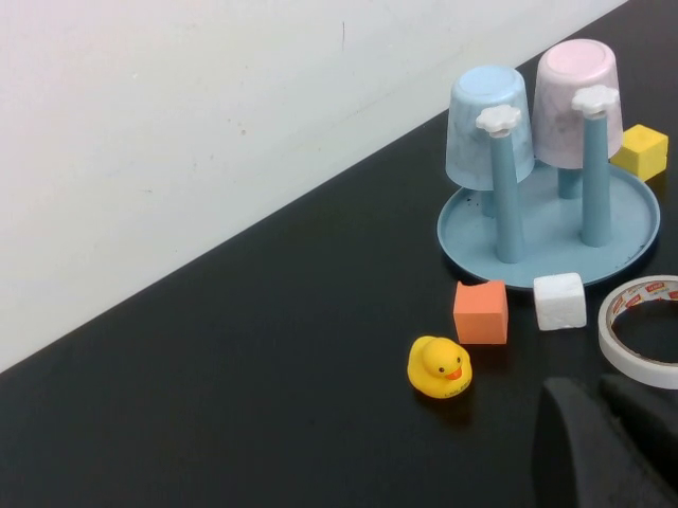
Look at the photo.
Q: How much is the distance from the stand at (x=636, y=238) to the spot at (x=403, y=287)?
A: Roughly 214 mm
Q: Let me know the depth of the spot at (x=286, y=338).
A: Roughly 599 mm
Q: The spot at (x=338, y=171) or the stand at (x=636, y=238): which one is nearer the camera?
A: The stand at (x=636, y=238)
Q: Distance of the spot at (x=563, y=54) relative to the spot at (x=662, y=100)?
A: Roughly 298 mm
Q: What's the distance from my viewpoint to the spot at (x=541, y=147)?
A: Roughly 576 mm
